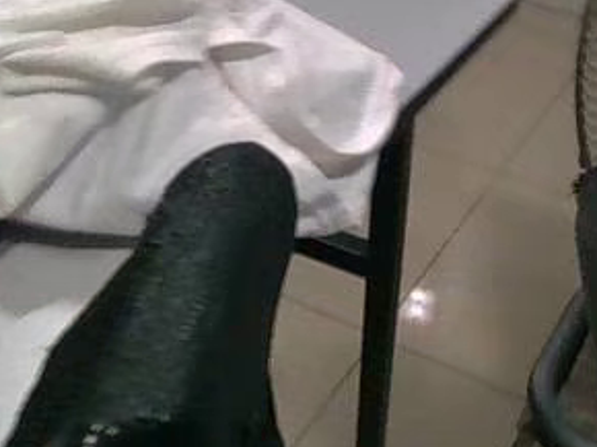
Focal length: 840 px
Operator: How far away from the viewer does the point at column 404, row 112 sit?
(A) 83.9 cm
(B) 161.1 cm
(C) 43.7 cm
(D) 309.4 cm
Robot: C
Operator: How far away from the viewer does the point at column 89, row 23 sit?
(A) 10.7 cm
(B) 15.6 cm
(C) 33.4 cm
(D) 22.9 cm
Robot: C
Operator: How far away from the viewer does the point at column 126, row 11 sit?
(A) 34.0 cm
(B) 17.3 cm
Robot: A
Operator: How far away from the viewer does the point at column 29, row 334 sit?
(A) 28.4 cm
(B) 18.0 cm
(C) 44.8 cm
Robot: A
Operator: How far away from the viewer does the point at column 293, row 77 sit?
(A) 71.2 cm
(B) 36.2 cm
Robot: B
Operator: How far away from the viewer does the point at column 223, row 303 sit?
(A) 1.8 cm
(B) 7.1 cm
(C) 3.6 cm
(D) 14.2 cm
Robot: B
